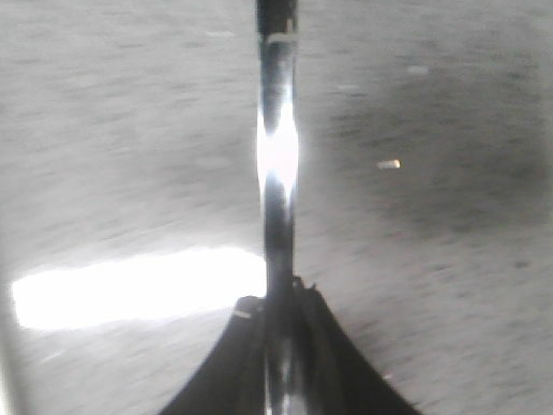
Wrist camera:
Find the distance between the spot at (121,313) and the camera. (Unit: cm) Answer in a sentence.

The z-distance from the camera to the spot at (121,313) is 21.7 cm.

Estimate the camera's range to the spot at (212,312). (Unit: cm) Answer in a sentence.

The distance between the lens and the spot at (212,312) is 21.6 cm.

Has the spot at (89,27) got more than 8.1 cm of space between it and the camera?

Yes

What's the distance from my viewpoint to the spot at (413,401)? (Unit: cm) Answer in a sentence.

The depth of the spot at (413,401) is 21.9 cm.

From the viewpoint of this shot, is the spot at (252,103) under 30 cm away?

Yes

